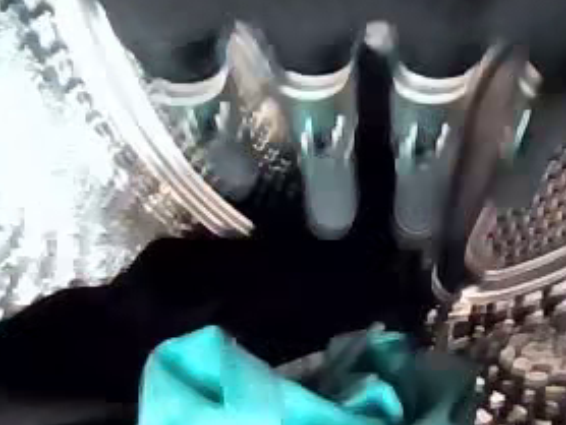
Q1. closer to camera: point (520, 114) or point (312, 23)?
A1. point (312, 23)

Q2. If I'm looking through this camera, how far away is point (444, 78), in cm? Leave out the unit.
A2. 12.2

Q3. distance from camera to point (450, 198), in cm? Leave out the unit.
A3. 16.0

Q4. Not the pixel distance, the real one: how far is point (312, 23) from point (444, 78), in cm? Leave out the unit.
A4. 3.7

